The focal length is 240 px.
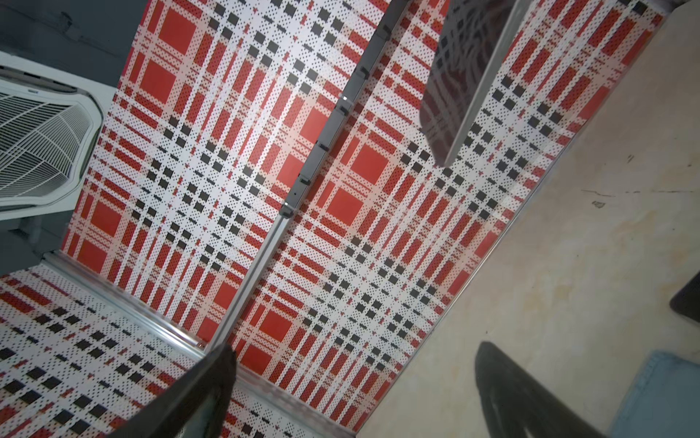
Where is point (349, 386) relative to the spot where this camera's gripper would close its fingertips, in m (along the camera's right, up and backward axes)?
(-0.016, -0.401, -0.608)

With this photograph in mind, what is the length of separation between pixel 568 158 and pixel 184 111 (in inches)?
33.37

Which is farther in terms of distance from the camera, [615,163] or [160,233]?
[160,233]

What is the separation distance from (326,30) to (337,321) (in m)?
0.661

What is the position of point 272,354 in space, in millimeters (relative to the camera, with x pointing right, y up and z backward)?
(-233, -363, -693)

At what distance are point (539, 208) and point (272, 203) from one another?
1.930 ft

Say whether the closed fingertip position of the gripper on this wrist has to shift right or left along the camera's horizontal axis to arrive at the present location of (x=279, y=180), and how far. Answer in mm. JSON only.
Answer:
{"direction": "left", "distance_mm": 185}

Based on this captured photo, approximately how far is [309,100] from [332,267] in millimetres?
385

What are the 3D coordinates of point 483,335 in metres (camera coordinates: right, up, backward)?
(0.235, -0.202, -0.450)

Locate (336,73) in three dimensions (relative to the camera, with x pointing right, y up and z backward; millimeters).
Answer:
(-41, 299, -552)

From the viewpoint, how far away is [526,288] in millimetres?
418

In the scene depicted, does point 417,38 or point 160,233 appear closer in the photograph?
point 417,38

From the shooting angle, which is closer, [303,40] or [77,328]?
[303,40]

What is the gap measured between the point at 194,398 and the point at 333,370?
72.0cm

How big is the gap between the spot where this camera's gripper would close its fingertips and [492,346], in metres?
0.052

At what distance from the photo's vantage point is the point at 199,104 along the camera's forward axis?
579mm

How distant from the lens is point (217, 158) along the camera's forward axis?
0.603m

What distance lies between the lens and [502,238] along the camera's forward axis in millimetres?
560

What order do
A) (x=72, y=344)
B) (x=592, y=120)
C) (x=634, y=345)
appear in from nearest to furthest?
(x=634, y=345)
(x=592, y=120)
(x=72, y=344)

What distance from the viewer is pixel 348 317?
0.669 meters

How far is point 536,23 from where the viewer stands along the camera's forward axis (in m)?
0.519

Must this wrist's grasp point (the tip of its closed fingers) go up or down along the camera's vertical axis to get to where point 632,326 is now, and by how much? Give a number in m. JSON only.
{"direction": "down", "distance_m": 0.061}

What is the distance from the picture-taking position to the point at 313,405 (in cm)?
71.5

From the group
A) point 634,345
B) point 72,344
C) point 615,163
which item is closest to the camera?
point 634,345

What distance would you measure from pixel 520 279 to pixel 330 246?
409 millimetres

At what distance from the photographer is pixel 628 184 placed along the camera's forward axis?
0.352m

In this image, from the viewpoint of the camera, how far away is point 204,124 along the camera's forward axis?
0.588 metres
